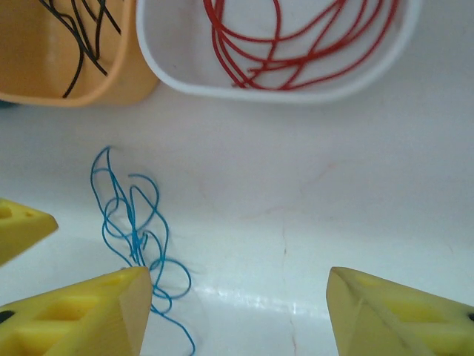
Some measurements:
(1) If the robot turns its camera a little to the left, does the orange tray at [44, 67] move toward the middle of the view?
Solution: Yes
(2) Tapping the orange tray at [44, 67] on its right edge sends it which way, away from the centre or toward the centre of the image?
Solution: Away from the centre
